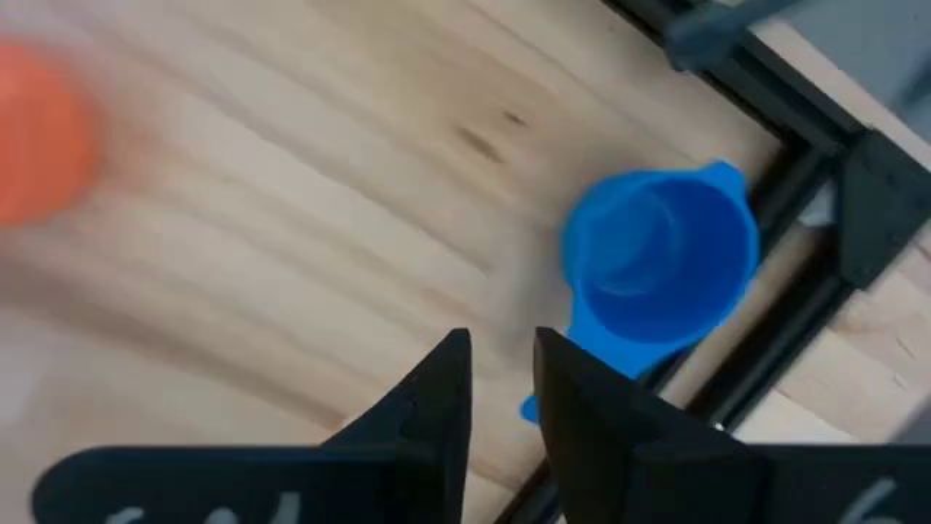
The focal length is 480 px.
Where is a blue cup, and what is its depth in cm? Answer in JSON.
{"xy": [661, 239], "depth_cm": 24.8}
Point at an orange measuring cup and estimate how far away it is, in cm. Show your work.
Location: (47, 115)
Endpoints: (48, 54), (48, 214)
Apparent size = 214 − 54 = 160 px
Physical size ≈ 7.3 cm
Distance = focal length × physical size ÷ apparent size = 480 × 7.3 ÷ 160 = 21.9 cm
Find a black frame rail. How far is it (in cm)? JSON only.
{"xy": [835, 152], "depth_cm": 22.9}
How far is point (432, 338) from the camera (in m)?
0.260
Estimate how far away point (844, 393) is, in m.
0.284
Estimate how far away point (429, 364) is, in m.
0.085
